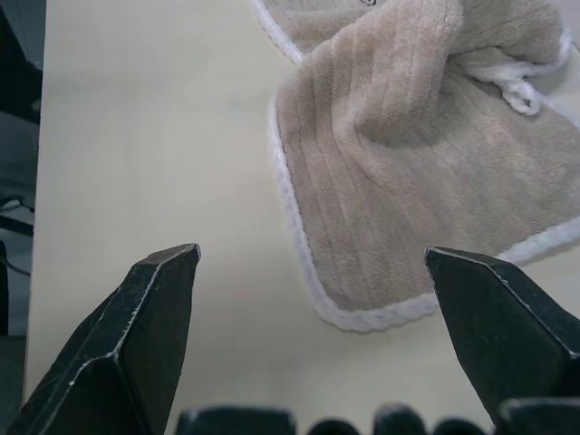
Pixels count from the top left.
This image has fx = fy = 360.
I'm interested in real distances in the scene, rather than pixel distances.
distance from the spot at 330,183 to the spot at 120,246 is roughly five inches
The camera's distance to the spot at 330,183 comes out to eight inches.
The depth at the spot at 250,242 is seven inches.
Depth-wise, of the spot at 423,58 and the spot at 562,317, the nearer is the spot at 562,317.
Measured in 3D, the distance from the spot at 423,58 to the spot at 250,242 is five inches.
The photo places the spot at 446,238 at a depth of eight inches.
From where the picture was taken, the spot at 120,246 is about seven inches away.
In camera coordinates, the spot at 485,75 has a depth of nine inches.
